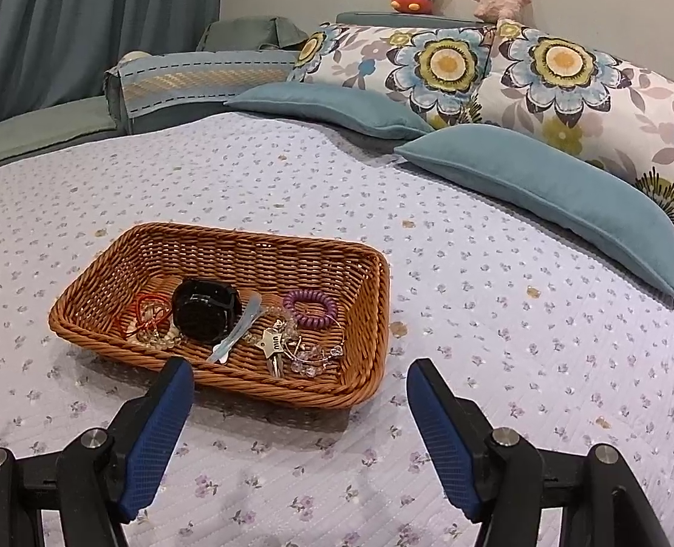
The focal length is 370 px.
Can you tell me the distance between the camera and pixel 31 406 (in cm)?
22.4

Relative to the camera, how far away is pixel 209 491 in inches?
8.46

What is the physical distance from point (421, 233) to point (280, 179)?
12.15 inches

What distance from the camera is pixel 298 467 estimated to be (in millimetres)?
241

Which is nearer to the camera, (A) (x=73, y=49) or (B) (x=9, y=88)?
(B) (x=9, y=88)

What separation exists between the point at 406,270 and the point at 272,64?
1.114 m

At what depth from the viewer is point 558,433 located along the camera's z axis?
10.63 inches

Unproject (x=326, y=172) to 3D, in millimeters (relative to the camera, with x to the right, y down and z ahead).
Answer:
(-18, -201, 726)

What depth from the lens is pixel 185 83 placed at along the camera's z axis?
1.023 m

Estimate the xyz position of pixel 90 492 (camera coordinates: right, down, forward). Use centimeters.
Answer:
(-4.6, 4.3, 5.1)

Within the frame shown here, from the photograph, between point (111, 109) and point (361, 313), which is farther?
point (111, 109)

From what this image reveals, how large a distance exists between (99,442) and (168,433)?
0.023 m

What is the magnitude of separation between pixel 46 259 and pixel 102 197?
20.6 cm

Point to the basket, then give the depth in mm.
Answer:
(369, 299), 323 mm

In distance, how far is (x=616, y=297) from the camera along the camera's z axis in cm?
44.8

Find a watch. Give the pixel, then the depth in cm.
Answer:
[208,312], 29.7 cm

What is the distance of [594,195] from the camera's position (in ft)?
1.784

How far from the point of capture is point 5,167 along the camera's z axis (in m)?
0.666
